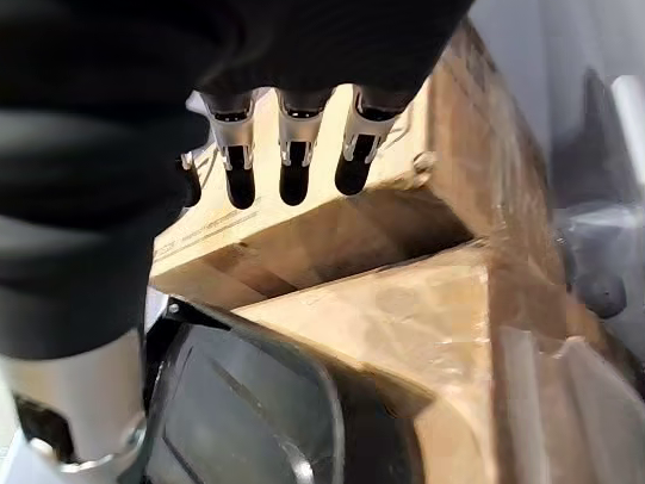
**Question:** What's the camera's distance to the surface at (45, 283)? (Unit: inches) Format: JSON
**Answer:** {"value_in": 1.9}

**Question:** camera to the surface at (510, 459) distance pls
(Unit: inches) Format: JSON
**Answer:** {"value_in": 4.6}

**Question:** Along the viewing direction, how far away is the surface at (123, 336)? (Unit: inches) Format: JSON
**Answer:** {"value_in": 2.5}

